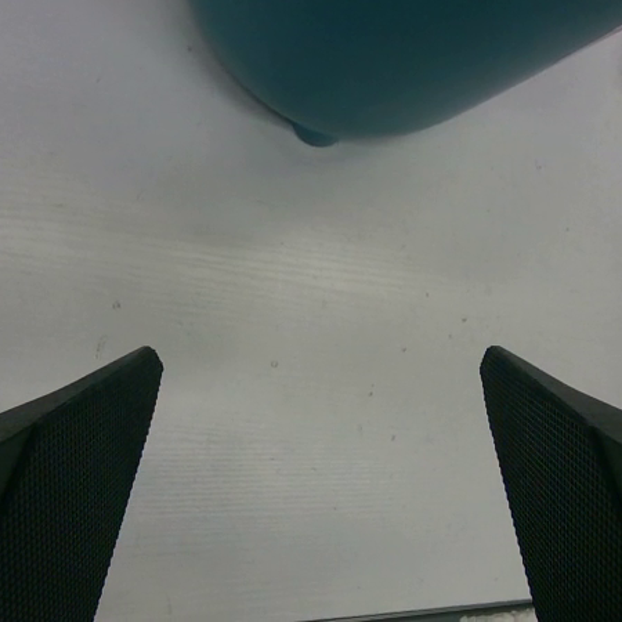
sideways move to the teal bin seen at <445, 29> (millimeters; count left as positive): -44
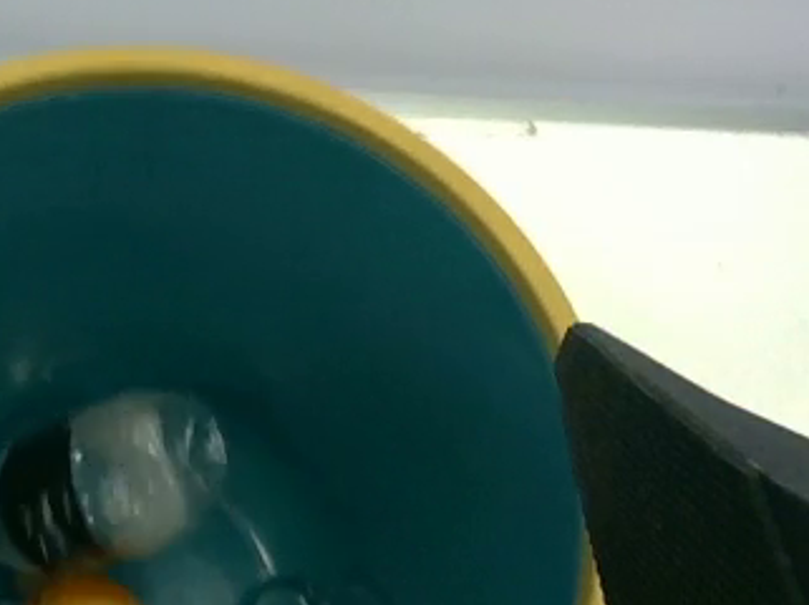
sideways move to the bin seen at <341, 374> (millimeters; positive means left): -23
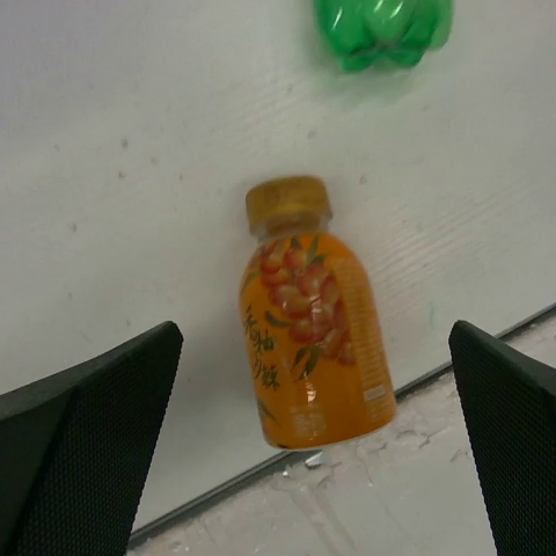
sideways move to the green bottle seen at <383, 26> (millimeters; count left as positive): -30
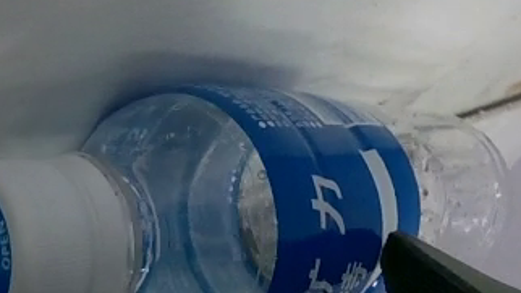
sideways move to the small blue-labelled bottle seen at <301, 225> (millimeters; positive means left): -21
